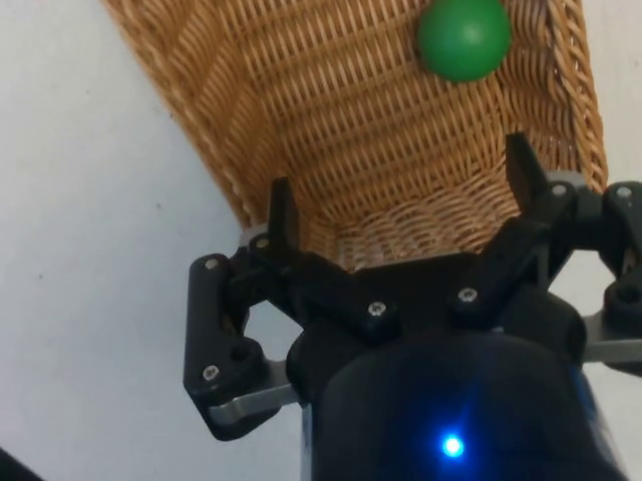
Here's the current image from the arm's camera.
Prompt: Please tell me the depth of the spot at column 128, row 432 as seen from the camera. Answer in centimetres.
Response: It's 58.0 cm away.

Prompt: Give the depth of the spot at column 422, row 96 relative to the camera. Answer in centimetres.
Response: It's about 34.9 cm away.

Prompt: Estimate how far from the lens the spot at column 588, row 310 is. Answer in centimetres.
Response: I'd say 47.3 cm.

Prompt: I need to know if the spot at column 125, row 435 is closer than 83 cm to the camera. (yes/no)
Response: Yes

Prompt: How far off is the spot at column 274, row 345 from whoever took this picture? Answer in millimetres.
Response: 501 mm, roughly.

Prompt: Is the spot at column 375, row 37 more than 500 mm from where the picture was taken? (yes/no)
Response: No

